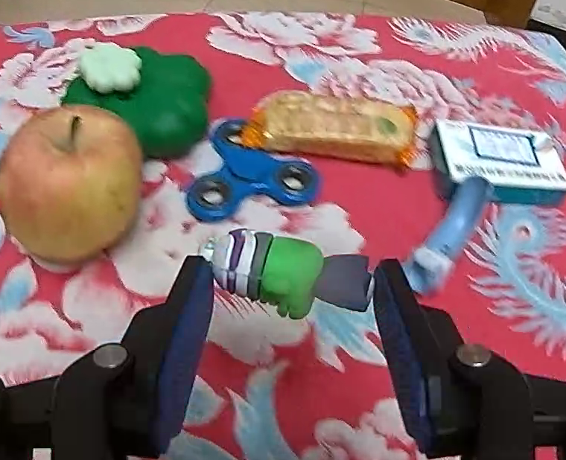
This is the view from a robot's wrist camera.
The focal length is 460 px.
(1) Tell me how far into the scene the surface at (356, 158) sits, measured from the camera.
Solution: 0.261 m
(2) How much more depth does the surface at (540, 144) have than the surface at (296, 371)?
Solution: 0.066 m
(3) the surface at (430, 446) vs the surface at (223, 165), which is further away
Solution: The surface at (223, 165)
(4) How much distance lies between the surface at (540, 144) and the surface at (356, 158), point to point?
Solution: 0.126 m
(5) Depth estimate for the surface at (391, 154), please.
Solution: 0.255 m
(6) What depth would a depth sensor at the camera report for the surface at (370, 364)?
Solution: 0.201 m
